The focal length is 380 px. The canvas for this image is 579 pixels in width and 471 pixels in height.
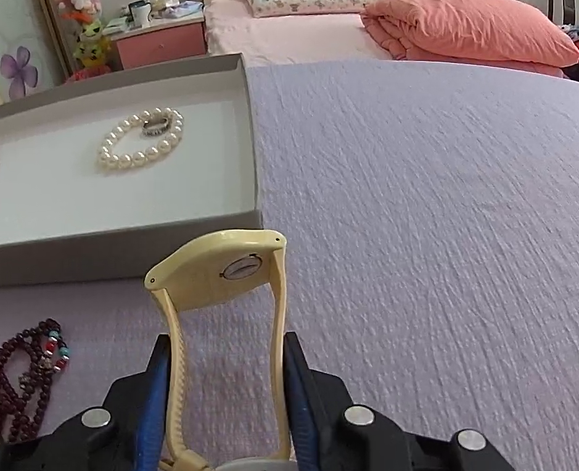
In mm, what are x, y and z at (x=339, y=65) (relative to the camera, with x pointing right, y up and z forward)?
(55, 169, 355)

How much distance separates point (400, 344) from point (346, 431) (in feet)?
0.279

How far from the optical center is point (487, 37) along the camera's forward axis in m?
0.937

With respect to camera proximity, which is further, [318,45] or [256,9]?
[256,9]

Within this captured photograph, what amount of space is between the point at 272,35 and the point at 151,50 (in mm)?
711

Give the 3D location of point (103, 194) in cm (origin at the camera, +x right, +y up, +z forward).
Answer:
(-11.7, 2.7, 21.9)

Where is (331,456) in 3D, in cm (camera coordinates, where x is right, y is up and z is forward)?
(1.0, -4.5, 6.9)

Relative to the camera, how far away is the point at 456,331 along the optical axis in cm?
15.5

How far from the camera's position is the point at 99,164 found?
0.796 feet

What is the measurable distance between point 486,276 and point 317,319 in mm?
91

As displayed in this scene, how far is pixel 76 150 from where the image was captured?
10.15 inches

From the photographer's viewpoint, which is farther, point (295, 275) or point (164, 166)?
point (164, 166)

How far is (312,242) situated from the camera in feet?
0.627

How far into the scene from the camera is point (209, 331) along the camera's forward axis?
0.156 metres

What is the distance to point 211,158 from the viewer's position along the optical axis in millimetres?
240

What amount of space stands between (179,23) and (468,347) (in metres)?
1.875

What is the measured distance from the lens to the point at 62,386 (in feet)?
0.437

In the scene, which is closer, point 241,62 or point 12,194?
point 12,194

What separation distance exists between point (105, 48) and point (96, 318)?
202.9 centimetres

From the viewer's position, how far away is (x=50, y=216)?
0.680ft

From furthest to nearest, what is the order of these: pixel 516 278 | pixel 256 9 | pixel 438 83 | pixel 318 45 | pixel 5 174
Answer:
pixel 256 9 → pixel 318 45 → pixel 438 83 → pixel 5 174 → pixel 516 278

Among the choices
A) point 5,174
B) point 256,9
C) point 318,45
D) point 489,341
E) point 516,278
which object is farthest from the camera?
point 256,9

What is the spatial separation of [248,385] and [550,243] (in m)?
0.189
